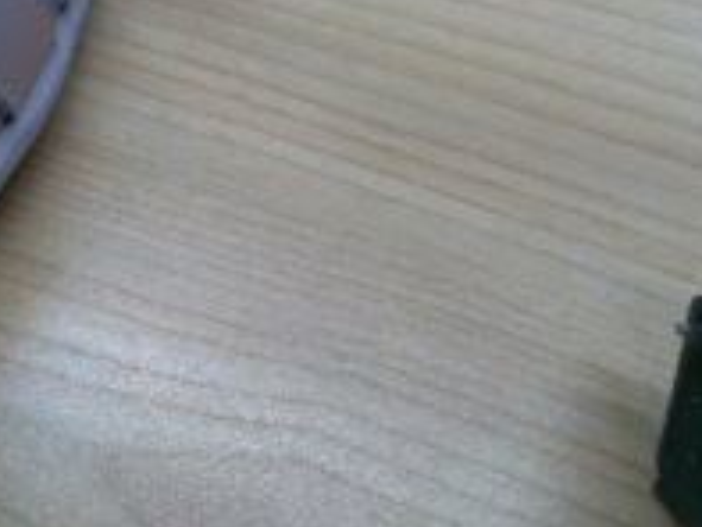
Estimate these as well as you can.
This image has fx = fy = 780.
**Taking 6.7 inches as the threshold, is point <465, 450> beyond it from the camera?**
Nope.

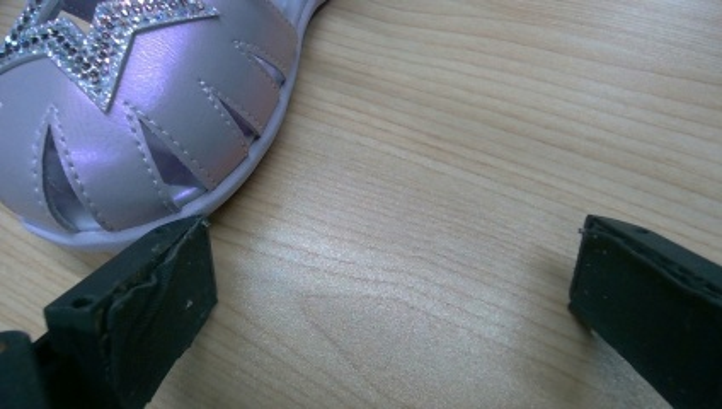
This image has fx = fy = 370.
**Taking 3 inches as the threshold, is point <624, 79> beyond it from the camera?**
Yep.

